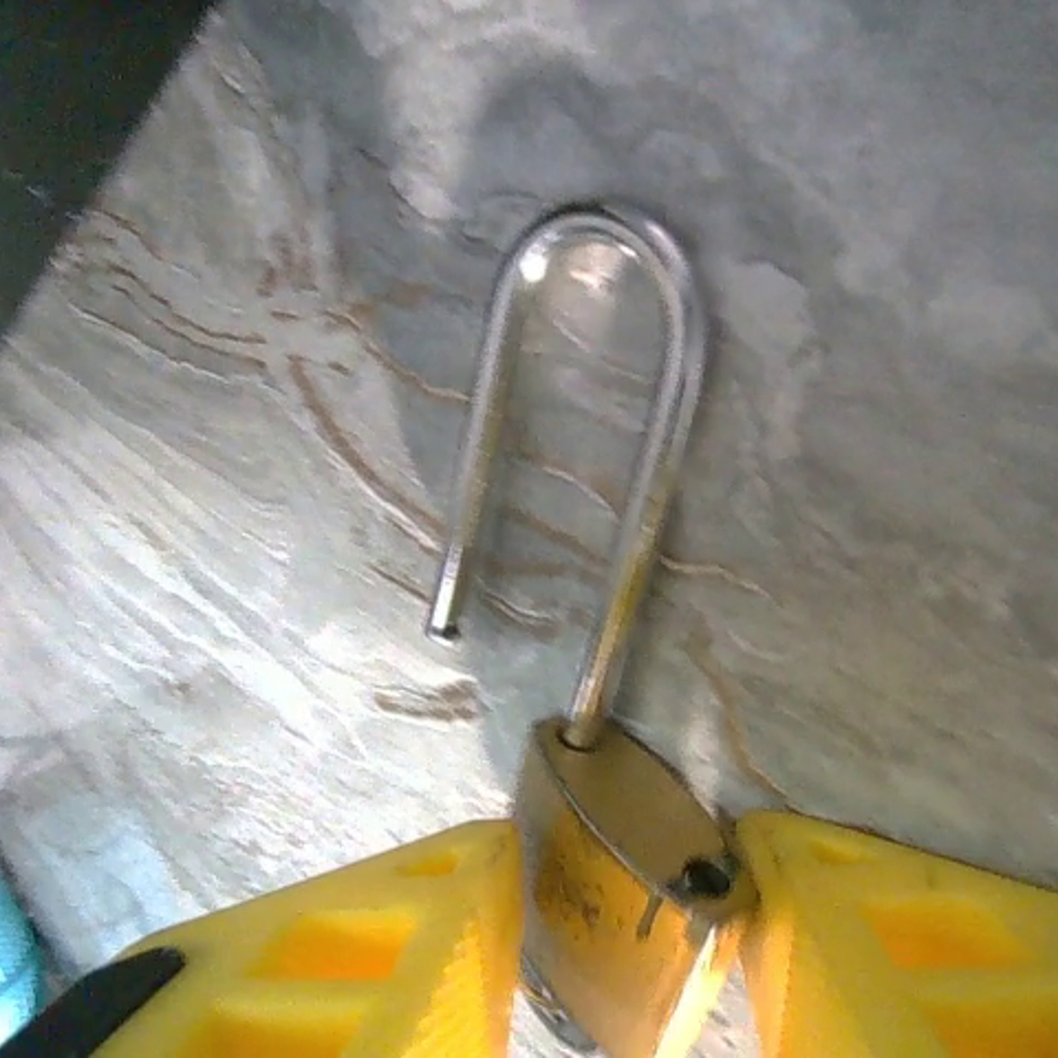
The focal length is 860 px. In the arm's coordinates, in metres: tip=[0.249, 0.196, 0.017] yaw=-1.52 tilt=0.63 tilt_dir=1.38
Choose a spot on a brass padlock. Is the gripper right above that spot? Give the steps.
Brass padlock: at (609, 882)
Spot straight below the gripper: (643, 855)
Offset right in the picture ≈ 0.003 m
Offset up in the picture ≈ 0.005 m, ignoring height (the point only appears below the landing spot because of the viewpoint)
Picture right, in the arm's axes = (cos(yaw), sin(yaw)) = (cos(-1.52), sin(-1.52)) = (0.051, -0.999)
Picture up, in the arm's axes = (-sin(yaw), cos(yaw)) = (0.999, 0.051)
Move = offset right × picture right + offset up × picture up = 0.003 × (0.051, -0.999) + 0.005 × (0.999, 0.051) = (0.005, -0.003) m
Target = tip + move = (0.249, 0.196) + (0.005, -0.003) = (0.254, 0.193) m
Length of the move = √(0.005² + (-0.003)²) = 0.006 m
Lined up (within 0.02 m)? 0.006 < 0.02, so yes
